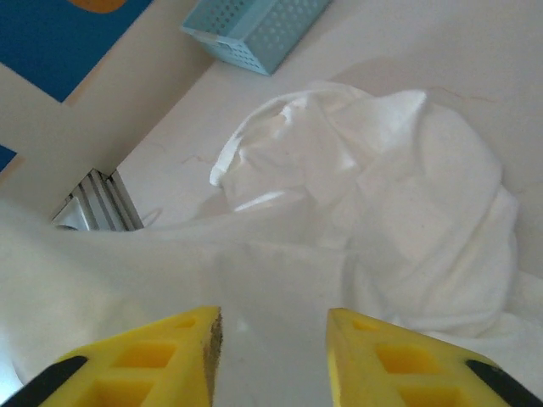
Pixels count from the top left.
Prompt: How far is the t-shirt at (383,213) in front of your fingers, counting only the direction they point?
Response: 22.2 centimeters

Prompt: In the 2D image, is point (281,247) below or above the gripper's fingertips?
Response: above

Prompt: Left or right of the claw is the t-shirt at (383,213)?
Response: right

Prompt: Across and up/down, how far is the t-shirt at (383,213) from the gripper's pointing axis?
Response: right 10.8 centimeters; down 8.4 centimeters

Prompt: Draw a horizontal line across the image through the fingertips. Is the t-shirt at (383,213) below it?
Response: no

